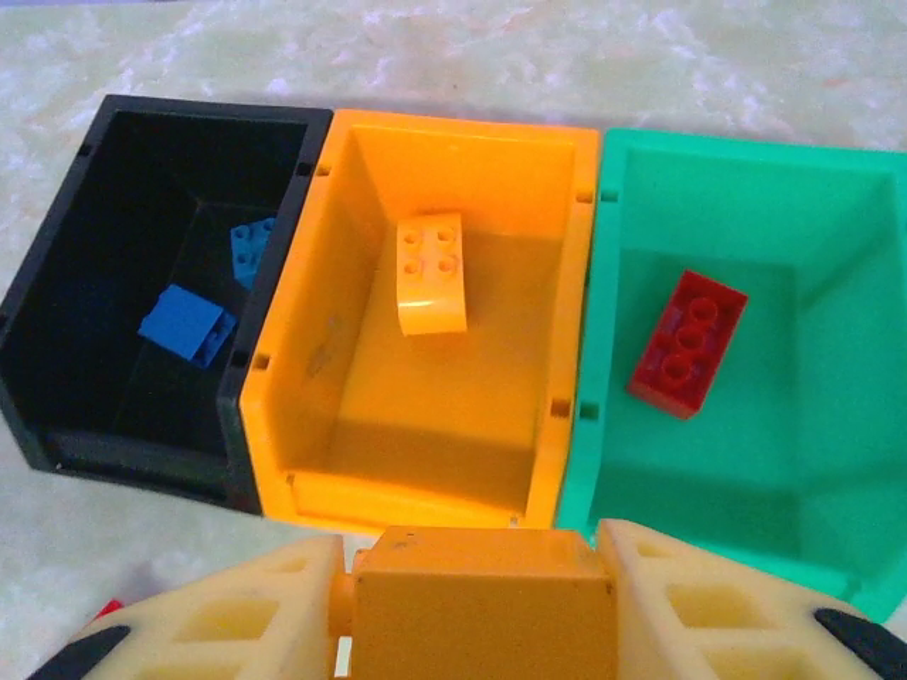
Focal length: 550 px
In the picture, is the green bin at (851, 369) further left or further right than the orange-yellow brick at (475, 631)?
right
relative to the green bin at (851, 369), is the red brick at (688, 343) left or right in the picture?
left
Which direction, right or left, would a robot push the orange bin at (560, 354) to get it to the black bin at (85, 269)?
left
